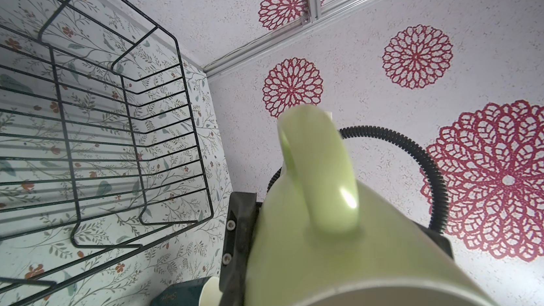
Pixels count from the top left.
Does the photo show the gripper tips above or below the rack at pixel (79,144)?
Below.
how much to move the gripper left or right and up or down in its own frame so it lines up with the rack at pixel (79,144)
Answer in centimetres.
25.5 centimetres to the left, 4.0 centimetres down.
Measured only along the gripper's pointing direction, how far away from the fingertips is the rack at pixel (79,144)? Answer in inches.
Around 9.6 inches.
